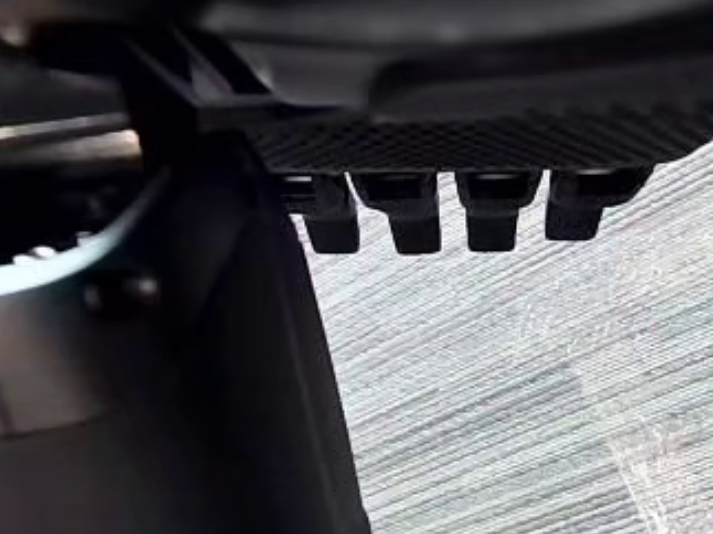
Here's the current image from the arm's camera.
Query: Would you say the surface at 555,528 lies more than 40 cm from where the camera is?
[A] No [B] Yes
Result: B
Query: I need to know: is the surface at 672,100 over 10 cm from the camera?
[A] No [B] Yes
Result: A
Query: Which has the larger distance to the camera, the surface at 561,232 or the surface at 700,334?
[A] the surface at 561,232 [B] the surface at 700,334
Result: B
